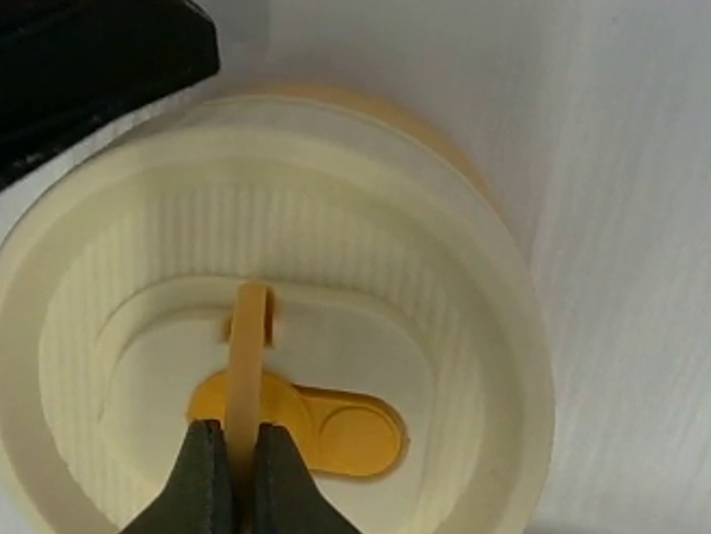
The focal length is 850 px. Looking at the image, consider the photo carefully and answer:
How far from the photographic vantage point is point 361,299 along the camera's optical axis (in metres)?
0.150

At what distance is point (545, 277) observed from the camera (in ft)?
0.709

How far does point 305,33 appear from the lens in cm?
20.1

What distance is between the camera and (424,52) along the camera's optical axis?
201 mm

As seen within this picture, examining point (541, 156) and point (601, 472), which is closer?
point (541, 156)

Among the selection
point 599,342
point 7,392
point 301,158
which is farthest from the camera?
point 599,342

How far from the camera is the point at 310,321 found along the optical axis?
0.497ft

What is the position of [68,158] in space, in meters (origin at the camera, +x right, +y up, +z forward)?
(-0.074, 0.028, 0.214)

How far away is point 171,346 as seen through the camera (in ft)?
0.510

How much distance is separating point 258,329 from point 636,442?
129 millimetres

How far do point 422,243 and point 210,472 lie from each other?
0.057 metres

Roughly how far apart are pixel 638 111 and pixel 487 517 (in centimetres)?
9.9

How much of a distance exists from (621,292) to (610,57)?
5.6 cm

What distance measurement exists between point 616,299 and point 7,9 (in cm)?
15.3

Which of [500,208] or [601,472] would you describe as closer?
[500,208]

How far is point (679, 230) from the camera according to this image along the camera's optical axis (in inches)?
8.26

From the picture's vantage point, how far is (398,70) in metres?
0.203

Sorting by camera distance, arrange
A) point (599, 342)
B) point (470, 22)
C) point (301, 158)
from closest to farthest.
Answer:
point (301, 158) < point (470, 22) < point (599, 342)

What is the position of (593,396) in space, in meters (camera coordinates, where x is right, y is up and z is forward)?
(0.061, -0.034, 0.226)

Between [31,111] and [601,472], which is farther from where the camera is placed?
[601,472]

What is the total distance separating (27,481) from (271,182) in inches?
3.29

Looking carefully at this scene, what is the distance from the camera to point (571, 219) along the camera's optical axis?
21.1cm

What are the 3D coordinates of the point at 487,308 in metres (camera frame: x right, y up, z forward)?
(0.022, -0.007, 0.149)
